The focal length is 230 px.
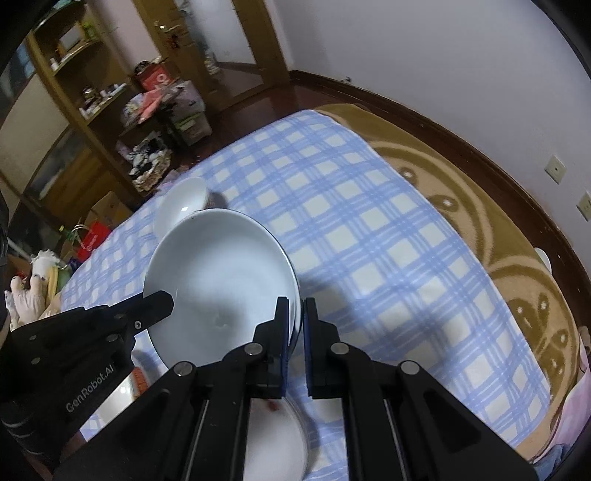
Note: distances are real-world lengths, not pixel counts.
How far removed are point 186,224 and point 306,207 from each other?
19.0cm

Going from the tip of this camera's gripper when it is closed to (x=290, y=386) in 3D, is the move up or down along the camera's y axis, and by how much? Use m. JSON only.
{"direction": "down", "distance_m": 0.105}

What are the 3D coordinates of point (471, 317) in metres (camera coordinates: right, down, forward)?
(0.189, 0.077, 0.180)

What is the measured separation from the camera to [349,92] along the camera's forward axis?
1.275 metres

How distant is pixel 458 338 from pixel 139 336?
428 mm

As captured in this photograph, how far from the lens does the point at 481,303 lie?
18.3cm

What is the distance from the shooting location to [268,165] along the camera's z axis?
0.364 meters

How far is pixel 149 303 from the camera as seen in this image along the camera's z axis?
4.80 inches

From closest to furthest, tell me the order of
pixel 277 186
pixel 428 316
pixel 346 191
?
pixel 428 316, pixel 346 191, pixel 277 186

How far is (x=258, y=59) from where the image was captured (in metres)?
1.438

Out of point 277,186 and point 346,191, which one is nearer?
point 346,191

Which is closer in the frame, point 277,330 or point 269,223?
point 277,330

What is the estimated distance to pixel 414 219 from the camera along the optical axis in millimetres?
256

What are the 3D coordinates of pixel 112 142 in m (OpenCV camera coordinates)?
(-1.139, -0.645, 0.974)

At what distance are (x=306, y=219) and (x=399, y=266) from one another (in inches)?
5.10

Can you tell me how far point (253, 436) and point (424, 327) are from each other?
0.215 meters

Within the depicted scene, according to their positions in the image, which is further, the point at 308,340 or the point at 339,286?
the point at 339,286

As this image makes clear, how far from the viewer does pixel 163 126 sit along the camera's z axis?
124.3 cm

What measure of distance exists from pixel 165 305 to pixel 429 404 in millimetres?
158

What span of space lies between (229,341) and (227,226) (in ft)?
0.274

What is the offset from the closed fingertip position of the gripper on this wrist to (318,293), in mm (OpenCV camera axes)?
(25, 16, 117)

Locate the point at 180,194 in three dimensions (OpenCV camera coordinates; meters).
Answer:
(-0.193, -0.086, 0.345)

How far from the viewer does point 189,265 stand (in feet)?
0.502

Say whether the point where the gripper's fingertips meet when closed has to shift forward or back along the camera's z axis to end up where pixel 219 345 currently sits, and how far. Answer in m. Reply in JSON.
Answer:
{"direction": "forward", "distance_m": 0.021}

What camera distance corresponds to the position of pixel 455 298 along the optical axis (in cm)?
19.5

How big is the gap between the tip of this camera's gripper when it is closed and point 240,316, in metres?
0.051

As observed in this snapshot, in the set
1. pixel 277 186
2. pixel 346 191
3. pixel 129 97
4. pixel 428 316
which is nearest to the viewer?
pixel 428 316
